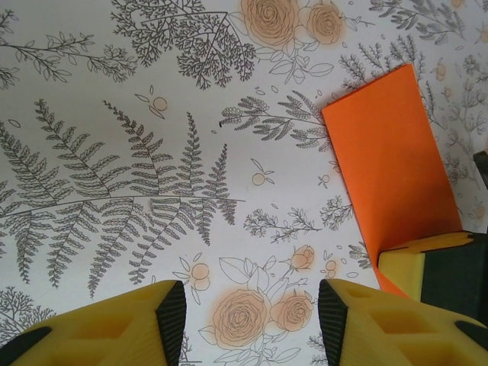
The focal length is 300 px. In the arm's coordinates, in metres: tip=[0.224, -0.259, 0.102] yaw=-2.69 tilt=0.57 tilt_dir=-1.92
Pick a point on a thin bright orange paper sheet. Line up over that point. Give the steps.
Thin bright orange paper sheet: at (389, 158)
Where the gripper would land: (187, 234)
Gap right in the image: about 0.154 m
Gap up in the image: about 0.042 m
Image right, in the arm's axes = (cos(yaw), sin(yaw)) = (cos(-2.69), sin(-2.69)) = (-0.900, -0.436)
Image up, in the arm's axes = (-sin(yaw), cos(yaw)) = (0.436, -0.900)
Move = gap right * image right + gap up * image up = 0.154 * (-0.900, -0.436) + 0.042 * (0.436, -0.900) = (-0.120, -0.105) m
New position = tip + move = (0.224, -0.259) + (-0.120, -0.105) = (0.104, -0.364) m
Length of the move = sqrt((-0.120)^2 + (-0.105)^2) = 0.159 m
Already lined up (within 0.02 m)? 0.159 >= 0.02, so no
